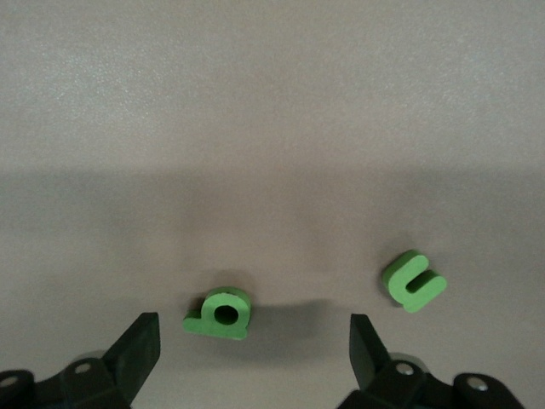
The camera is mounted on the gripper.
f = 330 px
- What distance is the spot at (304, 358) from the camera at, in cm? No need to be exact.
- 17 cm.
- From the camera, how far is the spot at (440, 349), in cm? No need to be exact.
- 17 cm.
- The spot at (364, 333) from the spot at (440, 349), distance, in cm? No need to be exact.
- 7 cm.
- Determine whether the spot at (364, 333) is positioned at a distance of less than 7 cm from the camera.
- No.
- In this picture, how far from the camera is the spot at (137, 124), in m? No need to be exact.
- 0.15 m.
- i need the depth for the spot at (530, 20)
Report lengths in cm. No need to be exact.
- 14 cm.
